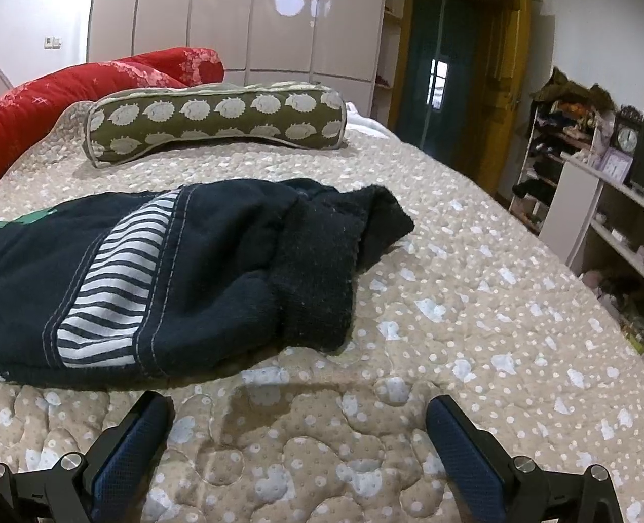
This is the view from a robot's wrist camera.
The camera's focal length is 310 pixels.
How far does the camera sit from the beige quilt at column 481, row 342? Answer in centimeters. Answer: 13.6 centimeters.
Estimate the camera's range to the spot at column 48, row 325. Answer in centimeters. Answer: 7.8 centimeters.
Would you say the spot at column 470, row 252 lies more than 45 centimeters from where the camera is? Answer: No.
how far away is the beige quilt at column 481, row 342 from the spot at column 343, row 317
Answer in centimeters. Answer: 7.6 centimeters.
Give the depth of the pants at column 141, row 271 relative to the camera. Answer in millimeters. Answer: 103 millimeters.
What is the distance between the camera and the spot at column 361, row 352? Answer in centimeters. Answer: 12.1 centimeters.
